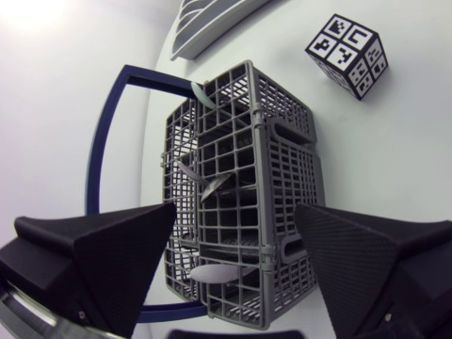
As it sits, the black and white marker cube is 0.061 m tall.
